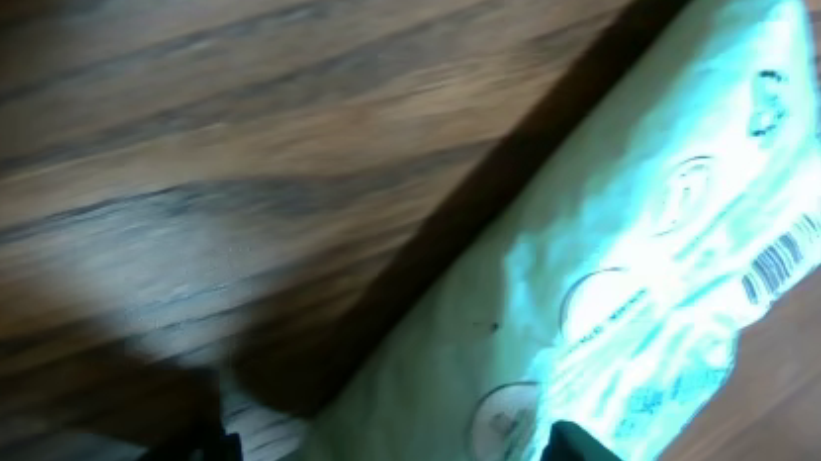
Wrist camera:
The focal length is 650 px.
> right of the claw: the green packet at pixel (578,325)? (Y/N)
Y
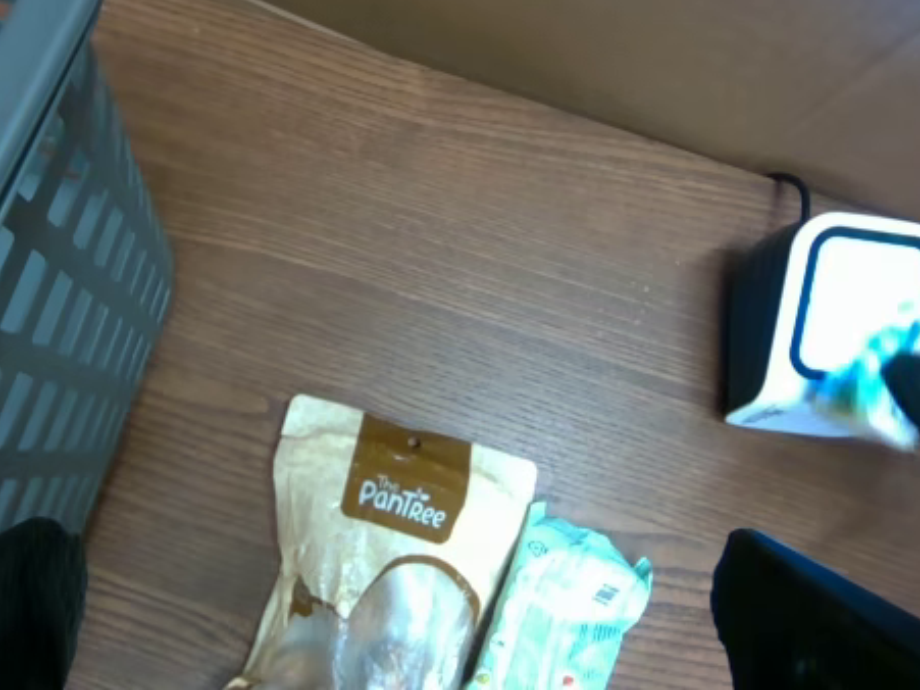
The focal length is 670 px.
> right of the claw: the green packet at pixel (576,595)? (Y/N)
Y
